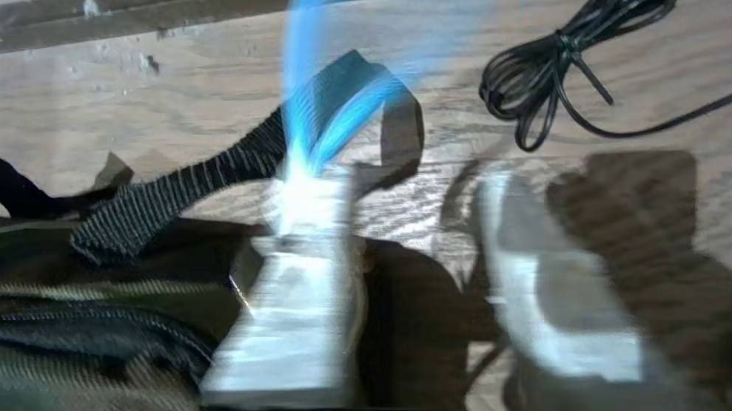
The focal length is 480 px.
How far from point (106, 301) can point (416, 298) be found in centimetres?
17.7

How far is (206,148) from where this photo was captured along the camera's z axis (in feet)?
1.027

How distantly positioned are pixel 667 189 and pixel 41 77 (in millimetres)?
415

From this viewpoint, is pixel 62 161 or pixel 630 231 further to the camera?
pixel 62 161

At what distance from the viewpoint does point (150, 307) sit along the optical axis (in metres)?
0.125

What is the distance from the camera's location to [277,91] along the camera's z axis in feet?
0.971

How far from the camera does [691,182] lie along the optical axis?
9.17 inches

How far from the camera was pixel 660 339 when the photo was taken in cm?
23.5

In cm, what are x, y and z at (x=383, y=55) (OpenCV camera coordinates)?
(1.0, -8.6, 27.5)

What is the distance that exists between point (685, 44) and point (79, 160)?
38.3 centimetres

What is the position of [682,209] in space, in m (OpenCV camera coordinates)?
(0.159, 0.002, 0.234)

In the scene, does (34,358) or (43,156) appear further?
(43,156)

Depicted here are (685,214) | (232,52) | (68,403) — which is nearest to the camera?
(68,403)

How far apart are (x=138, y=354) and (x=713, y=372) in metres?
0.257

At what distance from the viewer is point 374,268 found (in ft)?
0.924

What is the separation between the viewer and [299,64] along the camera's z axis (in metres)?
0.290

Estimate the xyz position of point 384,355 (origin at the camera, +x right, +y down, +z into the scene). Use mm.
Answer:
(11, 87, 277)

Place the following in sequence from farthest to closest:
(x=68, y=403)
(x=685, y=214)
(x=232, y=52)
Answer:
(x=232, y=52) → (x=685, y=214) → (x=68, y=403)

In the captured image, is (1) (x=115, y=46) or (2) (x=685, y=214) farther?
(1) (x=115, y=46)

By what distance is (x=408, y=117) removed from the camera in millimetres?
275

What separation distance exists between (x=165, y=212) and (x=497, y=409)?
0.652ft

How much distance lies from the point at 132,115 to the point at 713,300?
0.362m

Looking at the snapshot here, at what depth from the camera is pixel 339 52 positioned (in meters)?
0.283
